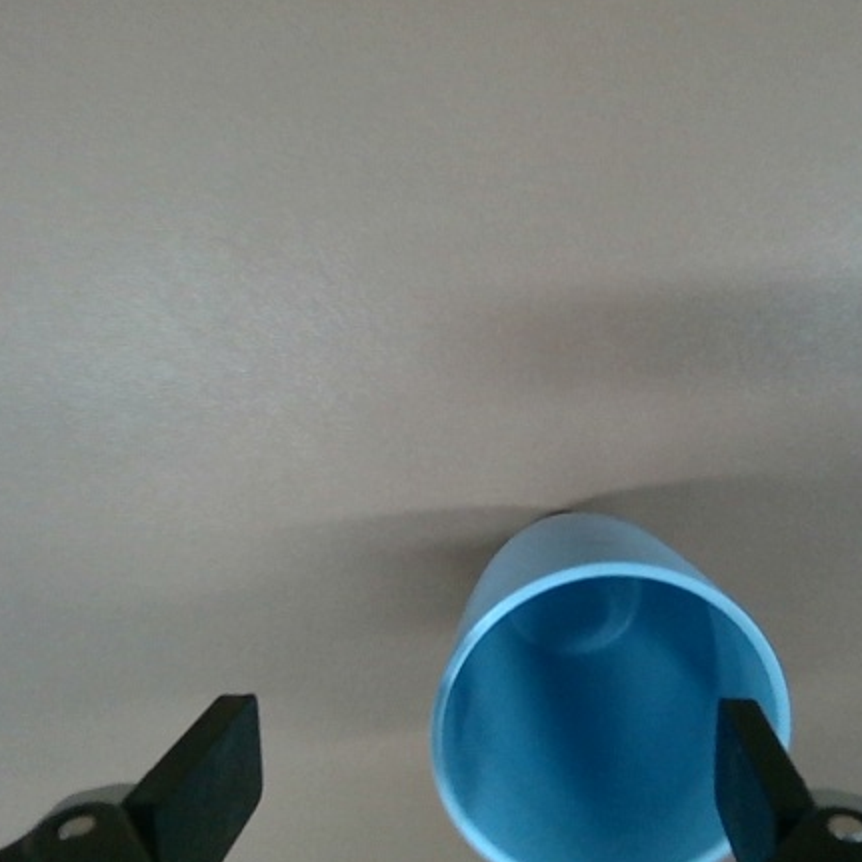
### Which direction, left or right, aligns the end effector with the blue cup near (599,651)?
Right

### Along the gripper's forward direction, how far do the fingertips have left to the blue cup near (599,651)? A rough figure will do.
9 centimetres

